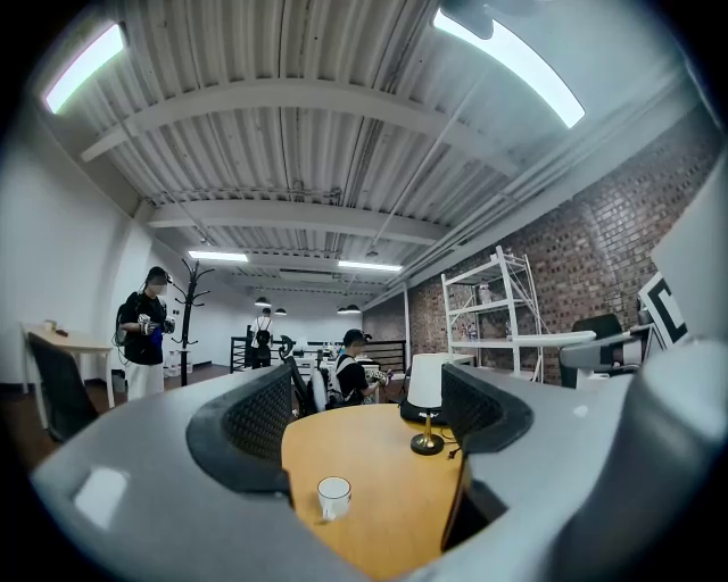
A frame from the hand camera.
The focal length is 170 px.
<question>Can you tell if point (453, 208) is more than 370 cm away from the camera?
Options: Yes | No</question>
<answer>No</answer>
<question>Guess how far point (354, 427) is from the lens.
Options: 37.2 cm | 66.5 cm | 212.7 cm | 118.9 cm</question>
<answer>66.5 cm</answer>
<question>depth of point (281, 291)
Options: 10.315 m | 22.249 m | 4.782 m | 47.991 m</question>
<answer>4.782 m</answer>
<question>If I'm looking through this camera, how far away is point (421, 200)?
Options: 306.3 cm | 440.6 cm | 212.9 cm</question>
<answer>212.9 cm</answer>
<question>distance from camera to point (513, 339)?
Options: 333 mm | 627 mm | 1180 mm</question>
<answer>1180 mm</answer>
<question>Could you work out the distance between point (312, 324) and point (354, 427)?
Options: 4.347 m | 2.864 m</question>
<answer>4.347 m</answer>
